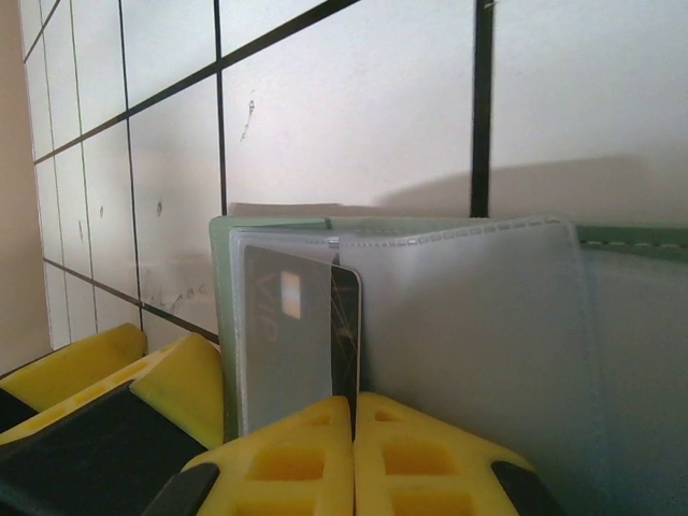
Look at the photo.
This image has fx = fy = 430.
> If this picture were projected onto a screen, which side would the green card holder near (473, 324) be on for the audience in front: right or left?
right
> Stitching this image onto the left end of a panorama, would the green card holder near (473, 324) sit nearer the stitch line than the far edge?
yes
